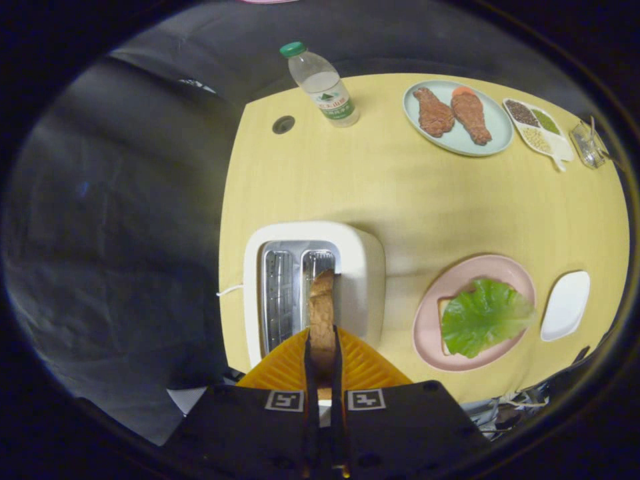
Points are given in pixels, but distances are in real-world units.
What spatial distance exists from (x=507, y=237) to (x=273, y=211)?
0.414m

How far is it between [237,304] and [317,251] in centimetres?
32.9

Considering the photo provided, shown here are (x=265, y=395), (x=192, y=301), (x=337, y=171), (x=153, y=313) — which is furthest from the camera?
(x=192, y=301)

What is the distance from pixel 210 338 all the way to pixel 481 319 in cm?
85.4

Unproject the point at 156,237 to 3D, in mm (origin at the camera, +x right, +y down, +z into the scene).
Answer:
(-455, -13, 484)

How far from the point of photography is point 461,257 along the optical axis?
27.6cm

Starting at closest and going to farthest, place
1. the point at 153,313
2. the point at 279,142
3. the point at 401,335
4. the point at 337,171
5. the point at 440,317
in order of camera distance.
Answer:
the point at 440,317 < the point at 401,335 < the point at 337,171 < the point at 279,142 < the point at 153,313

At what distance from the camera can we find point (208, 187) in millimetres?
595

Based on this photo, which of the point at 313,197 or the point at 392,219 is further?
the point at 313,197

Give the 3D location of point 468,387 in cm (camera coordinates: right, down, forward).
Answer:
(26.4, 30.0, 22.9)

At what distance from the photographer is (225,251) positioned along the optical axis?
0.449 metres

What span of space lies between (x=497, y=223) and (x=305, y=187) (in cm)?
33.5

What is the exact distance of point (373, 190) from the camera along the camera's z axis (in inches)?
13.31

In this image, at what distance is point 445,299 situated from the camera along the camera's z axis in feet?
0.875

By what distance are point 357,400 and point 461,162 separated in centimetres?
38.0

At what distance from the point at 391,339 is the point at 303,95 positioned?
62.3cm

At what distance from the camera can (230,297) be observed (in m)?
0.435

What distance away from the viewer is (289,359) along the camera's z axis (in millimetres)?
98

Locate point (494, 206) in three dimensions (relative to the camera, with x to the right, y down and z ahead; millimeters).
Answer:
(270, -64, 258)

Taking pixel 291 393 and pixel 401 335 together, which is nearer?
pixel 291 393

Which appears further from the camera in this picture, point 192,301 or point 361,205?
point 192,301

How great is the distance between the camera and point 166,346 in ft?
1.673

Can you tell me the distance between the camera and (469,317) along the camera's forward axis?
9.49 inches
